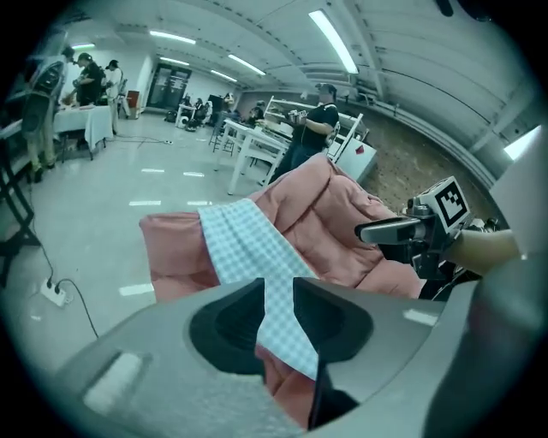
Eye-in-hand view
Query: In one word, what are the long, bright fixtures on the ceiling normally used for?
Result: Lighting
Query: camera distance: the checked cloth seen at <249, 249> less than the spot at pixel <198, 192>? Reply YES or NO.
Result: YES.
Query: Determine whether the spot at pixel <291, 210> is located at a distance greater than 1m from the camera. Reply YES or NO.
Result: NO.
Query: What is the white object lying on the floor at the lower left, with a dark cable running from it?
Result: A power strip
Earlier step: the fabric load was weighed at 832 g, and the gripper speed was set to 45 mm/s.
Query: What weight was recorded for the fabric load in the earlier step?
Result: 832 g
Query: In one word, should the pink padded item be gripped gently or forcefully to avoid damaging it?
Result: Gently
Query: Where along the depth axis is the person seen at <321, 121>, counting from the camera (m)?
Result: About 1.30m from the camera.
